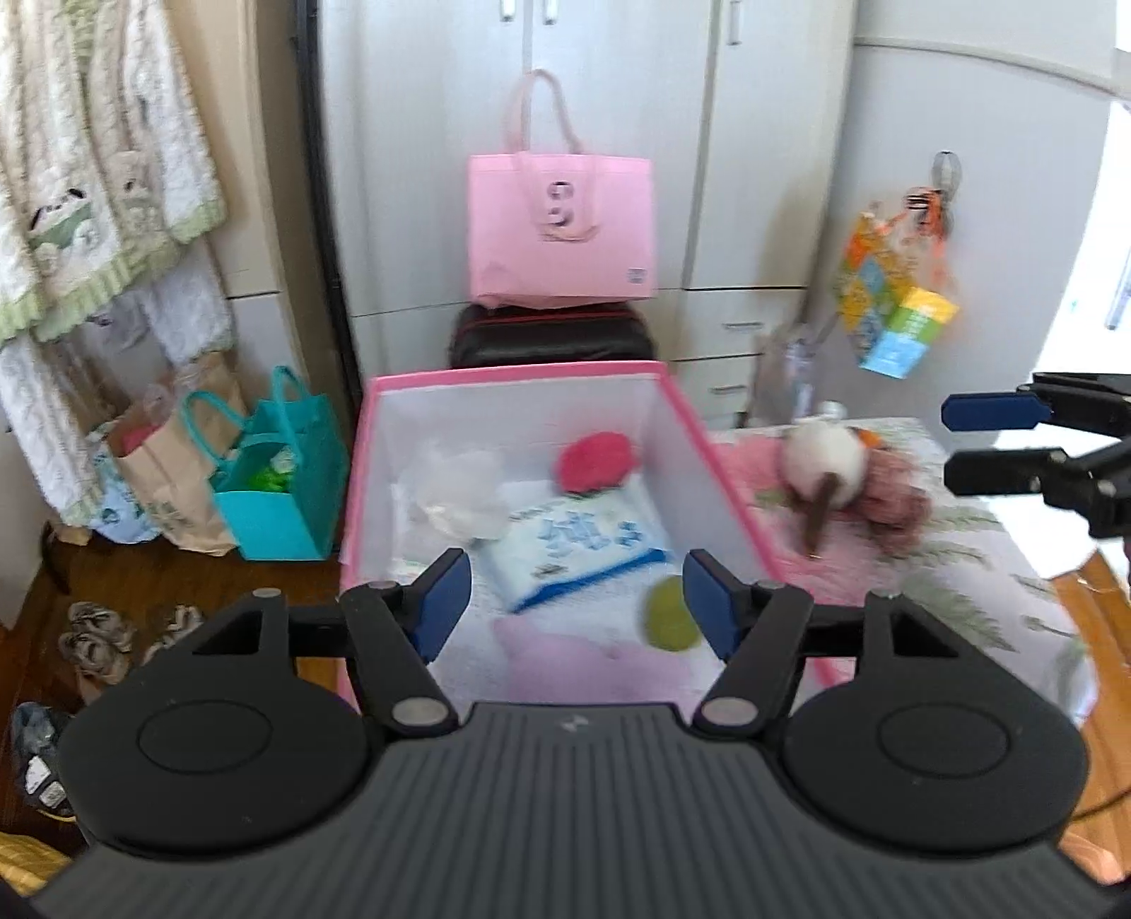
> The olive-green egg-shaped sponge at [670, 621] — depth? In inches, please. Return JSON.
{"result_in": 12.3}
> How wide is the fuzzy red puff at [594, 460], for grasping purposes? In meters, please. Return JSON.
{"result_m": 0.040}
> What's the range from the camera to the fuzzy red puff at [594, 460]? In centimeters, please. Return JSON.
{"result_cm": 37.4}
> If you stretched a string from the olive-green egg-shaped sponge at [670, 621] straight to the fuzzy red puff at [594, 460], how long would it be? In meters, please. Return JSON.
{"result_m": 0.125}
